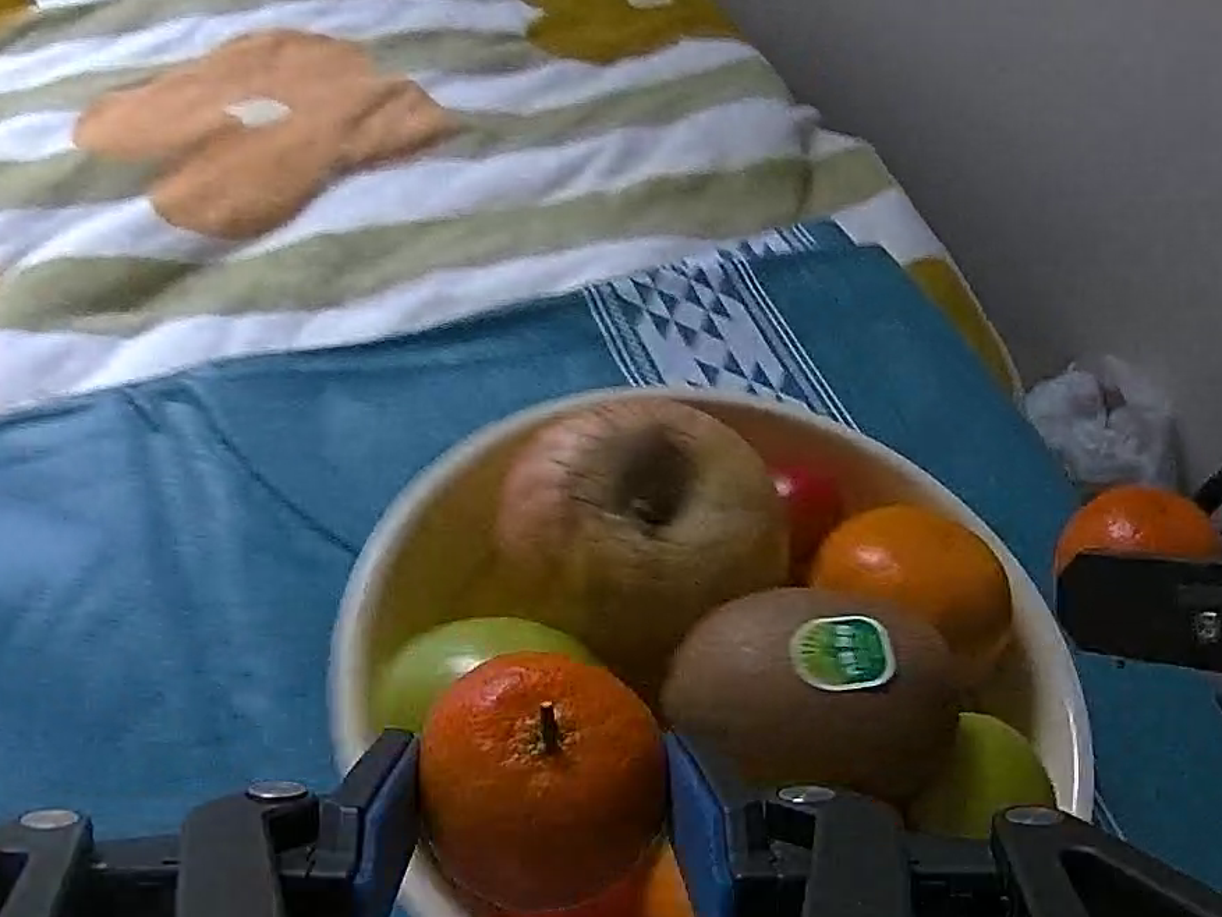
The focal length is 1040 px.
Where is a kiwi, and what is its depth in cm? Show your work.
Pixel: (768, 686)
Edge pixels: (669, 671), (959, 711)
Apparent span = √((959 - 669)² + (711 - 671)²) = 293 px
Physical span ≈ 6.5 cm
Depth = focal length × physical span / apparent span = 1040 × 6.5 / 293 = 23.1 cm
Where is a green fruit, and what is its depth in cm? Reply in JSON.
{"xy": [992, 774], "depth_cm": 22.0}
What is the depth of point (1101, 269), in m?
0.828
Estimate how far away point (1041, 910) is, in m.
0.079
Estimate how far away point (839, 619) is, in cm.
21.6
